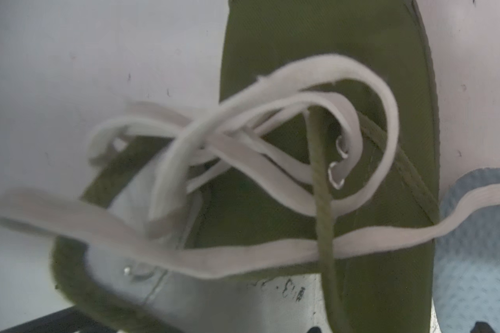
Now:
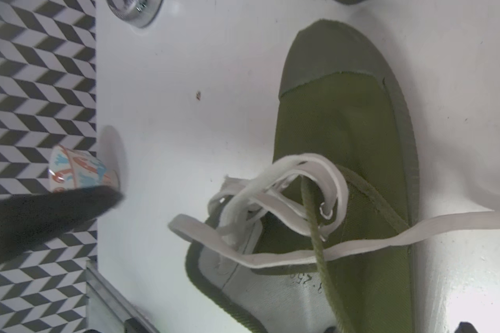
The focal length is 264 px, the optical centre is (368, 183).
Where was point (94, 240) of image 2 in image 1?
out of view
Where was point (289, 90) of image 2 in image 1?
moved
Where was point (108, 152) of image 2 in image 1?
out of view
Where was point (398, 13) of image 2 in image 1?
out of view
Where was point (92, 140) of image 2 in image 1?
out of view
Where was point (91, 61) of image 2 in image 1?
out of view
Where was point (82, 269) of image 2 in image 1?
out of view
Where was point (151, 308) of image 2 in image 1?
out of view
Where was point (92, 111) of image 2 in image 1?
out of view
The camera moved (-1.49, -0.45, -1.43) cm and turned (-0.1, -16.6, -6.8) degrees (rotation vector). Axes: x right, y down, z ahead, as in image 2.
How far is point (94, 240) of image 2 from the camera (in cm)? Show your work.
In image 1: out of view, so can't triangulate
Depth by eye: about 51.9 cm
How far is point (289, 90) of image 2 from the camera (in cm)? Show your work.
In image 1: it moved, so can't triangulate
Depth by eye: about 19.5 cm
